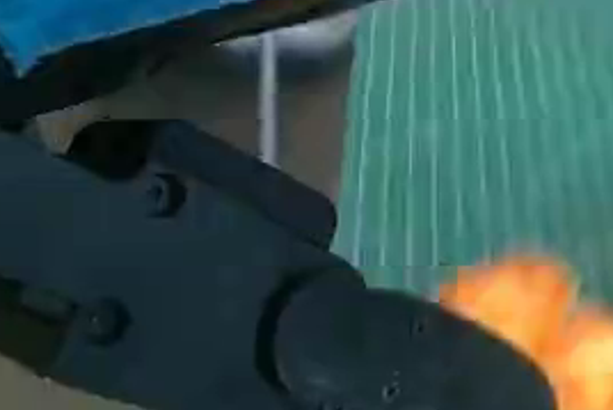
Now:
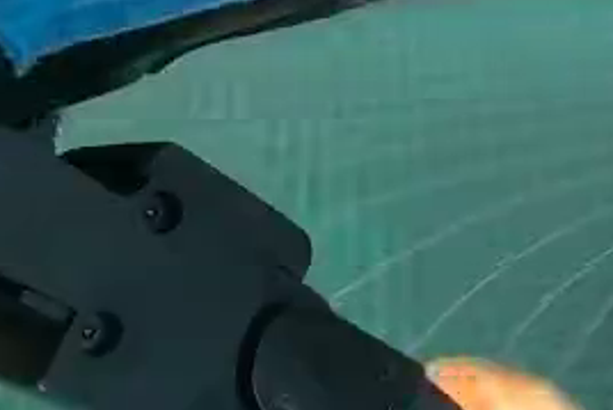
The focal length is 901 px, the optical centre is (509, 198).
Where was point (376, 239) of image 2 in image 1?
out of view
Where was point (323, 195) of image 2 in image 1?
[605, 36]
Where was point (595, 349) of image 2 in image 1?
out of view
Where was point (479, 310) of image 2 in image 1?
out of view
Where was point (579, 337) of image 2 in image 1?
out of view
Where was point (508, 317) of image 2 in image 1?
out of view
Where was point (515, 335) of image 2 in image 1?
out of view
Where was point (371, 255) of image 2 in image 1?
out of view
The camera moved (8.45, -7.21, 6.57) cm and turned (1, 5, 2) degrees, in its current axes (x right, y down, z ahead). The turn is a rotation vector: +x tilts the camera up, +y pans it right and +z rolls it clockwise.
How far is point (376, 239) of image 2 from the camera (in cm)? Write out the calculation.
Same point in image 1: out of view, so can't triangulate
Depth ≈ 36.6 cm
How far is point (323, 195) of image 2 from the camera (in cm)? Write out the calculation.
Same point in image 1: (605, 36)
Lens distortion: small
Corrected for the turn = (605, 36) rotated by (-1, -5, -2) degrees = (520, 51)
Shift in x = 520 − 323 = 197 px
Pixels from centre = 520 − 509 = 11 px
Depth = (focal length × move right − pixels from centre × move ahead) ÷ shift = (901 × 8.45 − 11 × 6.57) ÷ 197 = (7613.45 − 72.27) ÷ 197 = 7541.18 ÷ 197 = 38.3 cm
